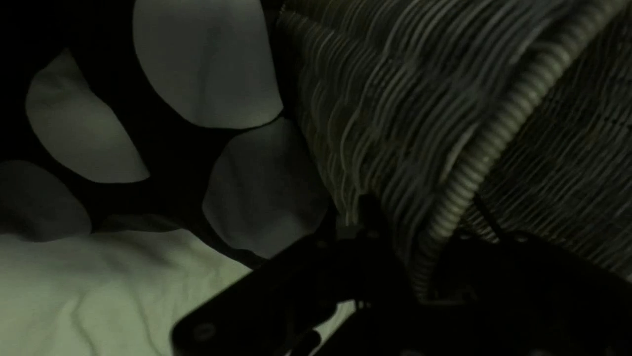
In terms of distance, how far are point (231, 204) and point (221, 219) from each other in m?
0.015

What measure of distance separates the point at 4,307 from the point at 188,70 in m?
0.230

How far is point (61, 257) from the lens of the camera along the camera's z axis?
0.919 feet

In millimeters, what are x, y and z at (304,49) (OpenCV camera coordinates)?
(-9, -86, 239)

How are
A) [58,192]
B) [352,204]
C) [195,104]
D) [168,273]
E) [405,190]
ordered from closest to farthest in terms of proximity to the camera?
[405,190]
[352,204]
[195,104]
[58,192]
[168,273]

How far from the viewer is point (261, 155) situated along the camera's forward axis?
0.813 feet

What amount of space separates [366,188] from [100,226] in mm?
207

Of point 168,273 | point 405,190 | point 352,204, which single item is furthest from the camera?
point 168,273

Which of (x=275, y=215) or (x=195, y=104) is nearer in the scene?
(x=195, y=104)

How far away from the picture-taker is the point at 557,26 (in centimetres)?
10.3

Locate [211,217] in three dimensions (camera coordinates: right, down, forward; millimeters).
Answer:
(-76, 27, 258)

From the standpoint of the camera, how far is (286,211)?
0.277 m

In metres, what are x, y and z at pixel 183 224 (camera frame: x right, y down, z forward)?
(-0.102, 0.034, 0.274)

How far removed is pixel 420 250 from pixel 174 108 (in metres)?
0.157

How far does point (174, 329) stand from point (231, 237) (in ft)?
0.618

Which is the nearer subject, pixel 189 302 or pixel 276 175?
pixel 276 175

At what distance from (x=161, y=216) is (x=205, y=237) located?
0.117ft

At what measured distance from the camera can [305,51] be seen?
237 millimetres

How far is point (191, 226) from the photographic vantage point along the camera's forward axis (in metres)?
0.270

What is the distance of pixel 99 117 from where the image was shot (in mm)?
226

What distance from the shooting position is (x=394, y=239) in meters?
0.142

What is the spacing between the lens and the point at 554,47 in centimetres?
10.3

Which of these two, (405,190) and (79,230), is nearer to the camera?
(405,190)
